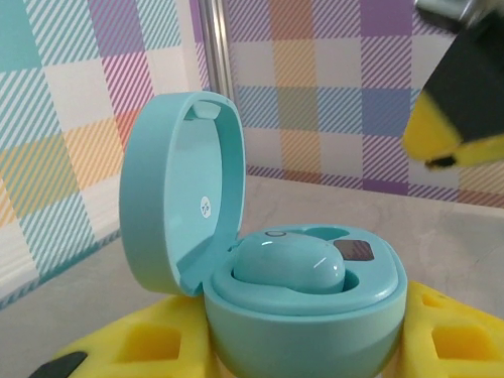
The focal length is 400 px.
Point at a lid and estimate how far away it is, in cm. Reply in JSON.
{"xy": [183, 166], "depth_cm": 8.8}
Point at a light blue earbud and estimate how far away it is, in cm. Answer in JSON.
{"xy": [304, 264], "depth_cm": 6.8}
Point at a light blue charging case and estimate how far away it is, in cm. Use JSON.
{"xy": [295, 345], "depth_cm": 5.9}
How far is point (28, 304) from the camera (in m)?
0.456
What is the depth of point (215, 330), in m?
0.067
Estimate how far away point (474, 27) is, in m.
0.200
